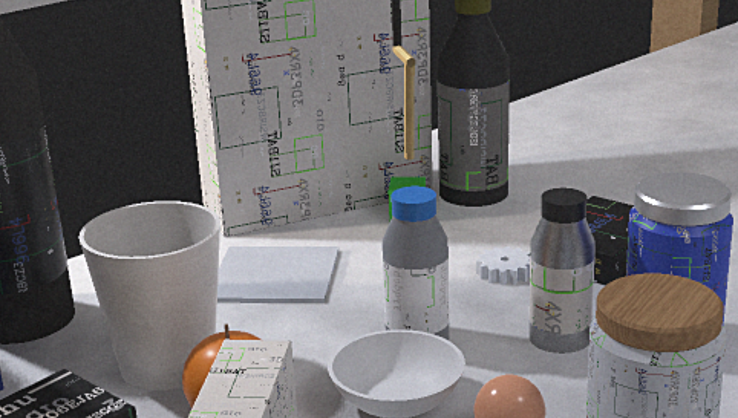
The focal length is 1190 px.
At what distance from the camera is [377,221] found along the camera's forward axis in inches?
40.41

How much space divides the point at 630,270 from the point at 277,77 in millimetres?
345

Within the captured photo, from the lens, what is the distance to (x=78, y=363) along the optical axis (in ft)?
2.704

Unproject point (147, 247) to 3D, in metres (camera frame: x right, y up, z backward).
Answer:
(-0.153, -0.026, -0.821)

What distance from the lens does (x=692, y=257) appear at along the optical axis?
757mm

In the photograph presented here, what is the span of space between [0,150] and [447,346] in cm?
32.6

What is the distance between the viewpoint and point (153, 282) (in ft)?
2.439

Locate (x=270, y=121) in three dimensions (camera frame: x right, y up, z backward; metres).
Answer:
(-0.082, 0.072, -0.988)

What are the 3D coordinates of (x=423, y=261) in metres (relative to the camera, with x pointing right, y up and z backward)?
(0.036, -0.035, -0.788)

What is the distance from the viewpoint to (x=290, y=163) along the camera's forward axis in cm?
100.9

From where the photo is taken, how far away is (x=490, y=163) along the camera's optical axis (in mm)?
1033

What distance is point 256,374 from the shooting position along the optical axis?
621 millimetres

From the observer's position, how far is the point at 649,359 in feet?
2.109

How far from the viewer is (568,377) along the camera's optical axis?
0.781 m
